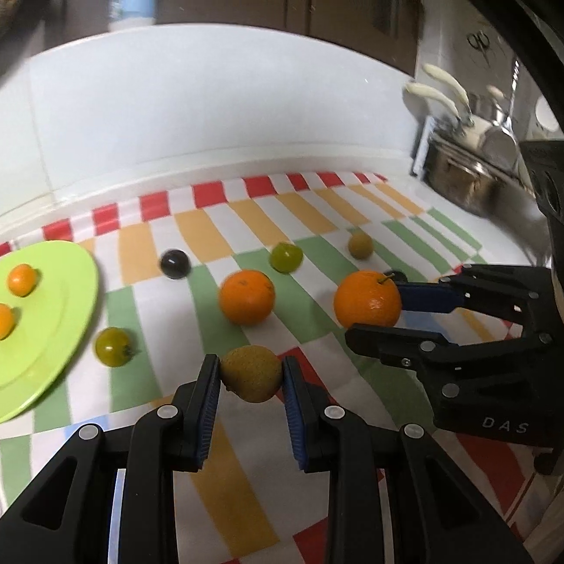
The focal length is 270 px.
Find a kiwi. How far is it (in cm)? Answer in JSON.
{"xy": [252, 371], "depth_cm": 11.1}
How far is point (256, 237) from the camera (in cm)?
28.3
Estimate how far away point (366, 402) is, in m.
0.156
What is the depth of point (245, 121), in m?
0.315
